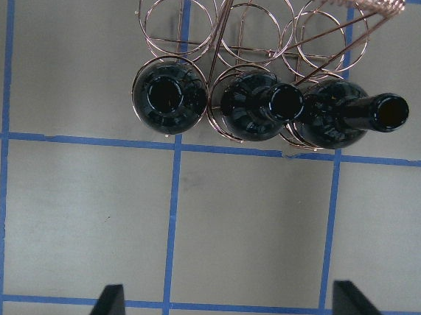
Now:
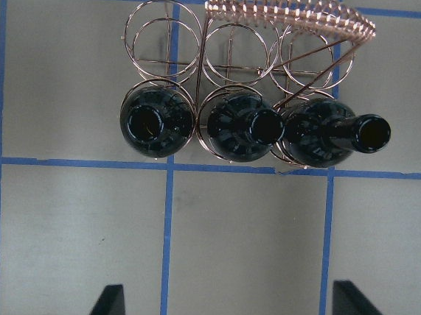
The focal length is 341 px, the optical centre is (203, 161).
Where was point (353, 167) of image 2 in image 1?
[359, 153]
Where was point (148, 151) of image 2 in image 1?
[160, 127]
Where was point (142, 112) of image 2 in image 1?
[163, 82]
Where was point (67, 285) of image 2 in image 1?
[72, 262]
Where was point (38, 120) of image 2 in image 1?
[46, 96]
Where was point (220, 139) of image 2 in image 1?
[233, 117]
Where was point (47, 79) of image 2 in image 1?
[56, 54]
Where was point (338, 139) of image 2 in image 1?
[353, 119]
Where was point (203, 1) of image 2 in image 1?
out of view
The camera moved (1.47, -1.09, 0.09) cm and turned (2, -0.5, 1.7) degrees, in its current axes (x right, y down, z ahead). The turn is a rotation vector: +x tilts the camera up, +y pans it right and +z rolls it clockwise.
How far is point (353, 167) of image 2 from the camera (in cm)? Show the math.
Match in image 1: (359, 153)
Lens distortion: small
With the camera's turn undone = (359, 153) rotated by (-2, 0.5, -1.7) degrees = (362, 160)
Shift in x = 362 − 353 = 9 px, too small to triangulate
Depth ≈ 50.8 cm
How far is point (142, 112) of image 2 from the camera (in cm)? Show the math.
Match in image 1: (163, 82)
Lens distortion: small
With the camera's turn undone = (163, 82) rotated by (-2, 0.5, -1.7) degrees = (164, 96)
Shift in x = 164 − 142 = 22 px
Pixels from centre = 164 − 203 = -39 px
Depth = (focal length × move right − pixels from centre × move ahead) ÷ shift = (341 × 1.47 − (-39) × 0.09) ÷ 22 = (501.27 − (-3.51)) ÷ 22 = 504.78 ÷ 22 = 22.9 cm
